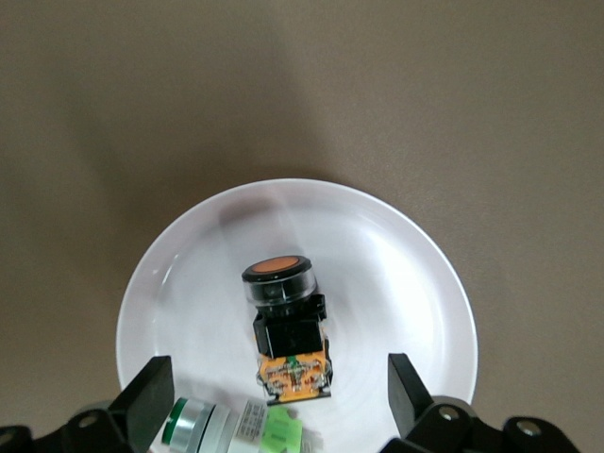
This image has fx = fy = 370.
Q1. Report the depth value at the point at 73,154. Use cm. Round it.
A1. About 19 cm

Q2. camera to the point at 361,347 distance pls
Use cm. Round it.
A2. About 19 cm

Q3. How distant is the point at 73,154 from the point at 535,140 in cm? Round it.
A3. About 24 cm

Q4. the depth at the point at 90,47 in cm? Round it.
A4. About 19 cm

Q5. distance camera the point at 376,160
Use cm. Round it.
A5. About 19 cm

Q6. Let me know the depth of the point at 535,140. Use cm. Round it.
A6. About 18 cm

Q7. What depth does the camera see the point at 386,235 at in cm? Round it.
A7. About 18 cm

